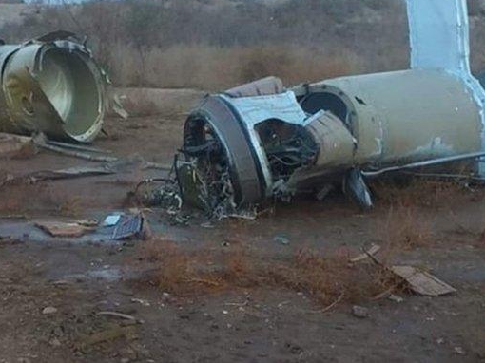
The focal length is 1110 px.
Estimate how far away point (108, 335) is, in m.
6.312
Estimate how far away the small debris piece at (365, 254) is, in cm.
816.8
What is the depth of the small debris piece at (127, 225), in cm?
919.5
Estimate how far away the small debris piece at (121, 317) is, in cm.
666.0
